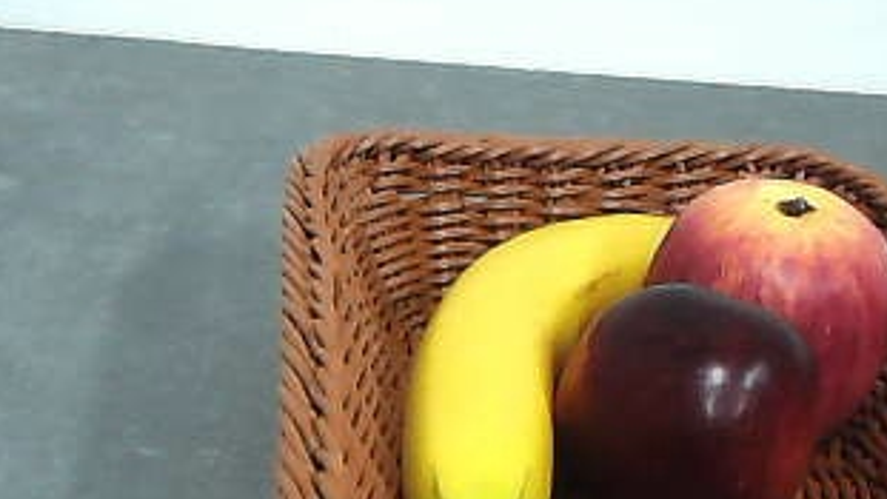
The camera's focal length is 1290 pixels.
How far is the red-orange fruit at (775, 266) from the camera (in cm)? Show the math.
True span ≈ 6.8 cm
Opposite edges: (699, 196), (883, 367)
Apparent span = √((883 − 699)² + (367 − 196)²) = 251 px
Distance from the camera = focal length × true span / apparent span = 1290 × 6.8 / 251 = 34.9 cm
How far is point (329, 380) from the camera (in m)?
0.29
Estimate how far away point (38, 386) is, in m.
0.40
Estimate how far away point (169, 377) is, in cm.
41.0
